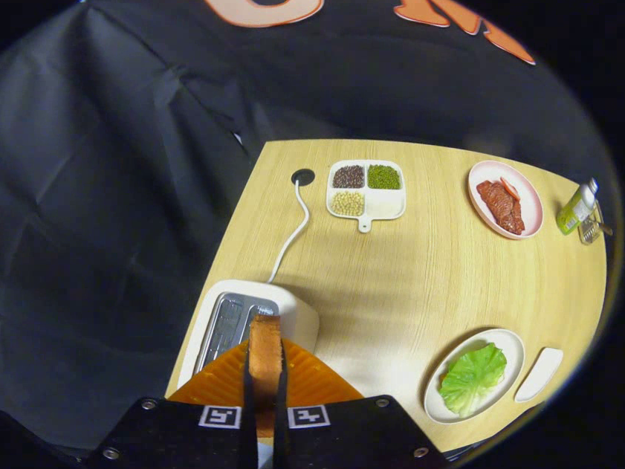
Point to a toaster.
(297, 317)

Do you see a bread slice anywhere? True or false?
true

